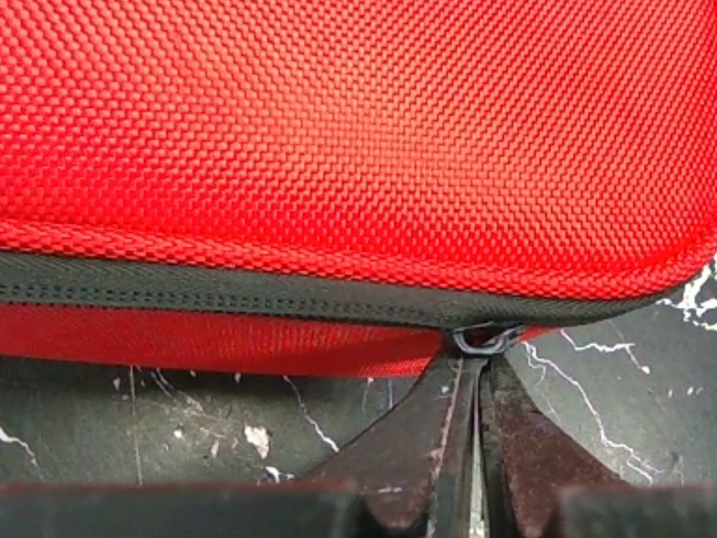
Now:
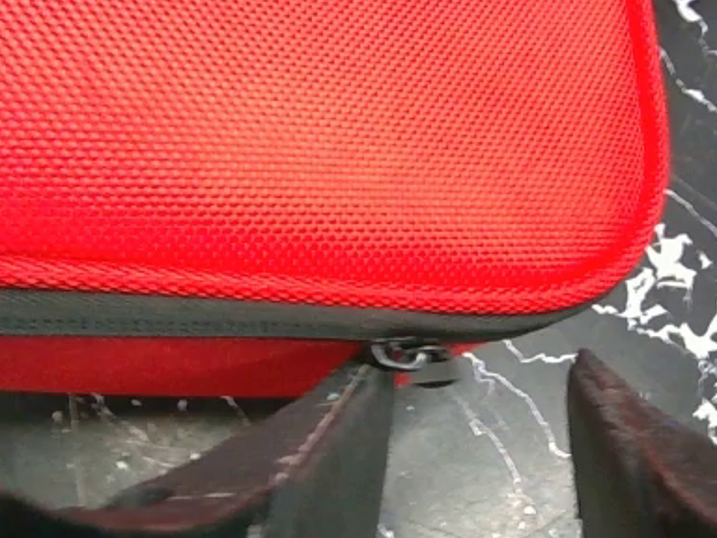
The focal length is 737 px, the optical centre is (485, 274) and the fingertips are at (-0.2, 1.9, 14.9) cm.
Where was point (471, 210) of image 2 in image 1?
[556, 192]
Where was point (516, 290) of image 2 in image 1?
[598, 275]
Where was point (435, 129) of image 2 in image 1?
[521, 110]
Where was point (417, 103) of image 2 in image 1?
[502, 82]
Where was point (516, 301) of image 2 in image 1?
[598, 287]
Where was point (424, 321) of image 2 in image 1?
[509, 305]
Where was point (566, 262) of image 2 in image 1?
[648, 248]
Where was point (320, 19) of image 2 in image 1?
out of view
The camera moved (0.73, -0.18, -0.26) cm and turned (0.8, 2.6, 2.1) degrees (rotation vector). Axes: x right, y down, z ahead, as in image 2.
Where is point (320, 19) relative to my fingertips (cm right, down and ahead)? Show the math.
In image 1: out of view, so can't triangulate
Depth ≈ 13.2 cm
Right of the camera = (x - centre x) · depth / focal length = (320 - 485) · 13.2 / 737 = -3.0 cm
Down from the camera = (y - centre y) · depth / focal length = (19 - 274) · 13.2 / 737 = -4.6 cm
Offset = (right, down, depth) - fingertips = (-3.0, -4.6, 13.2) - (-0.2, 1.9, 14.9) = (-2.8, -6.5, -1.7) cm
Is that point where the fingertips would close? no
